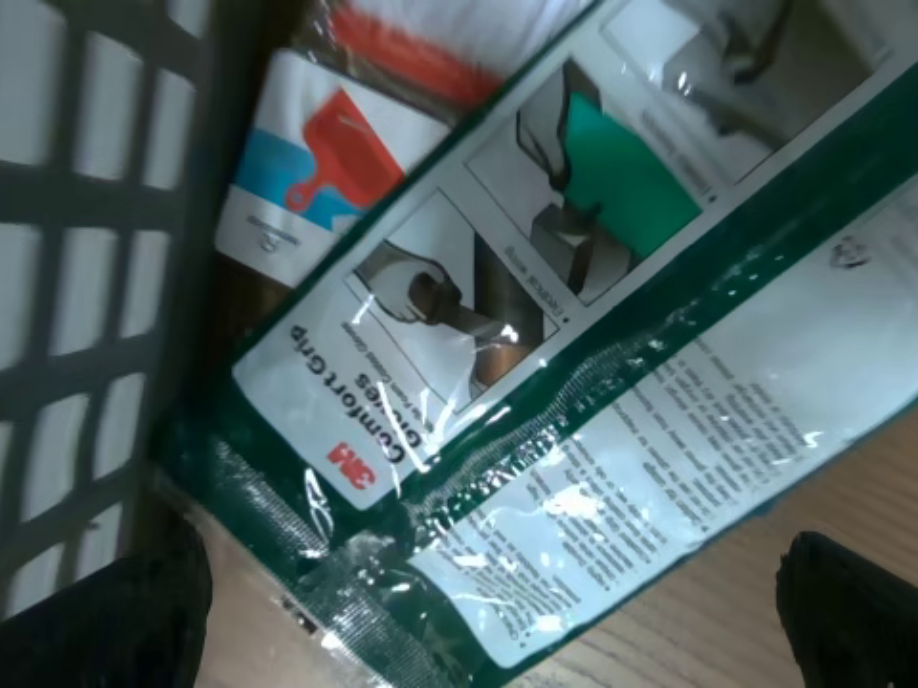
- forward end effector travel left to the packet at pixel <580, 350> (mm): 88
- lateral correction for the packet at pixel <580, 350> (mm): 25 to the right
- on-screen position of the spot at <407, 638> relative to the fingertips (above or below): below
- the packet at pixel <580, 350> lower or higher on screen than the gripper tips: higher
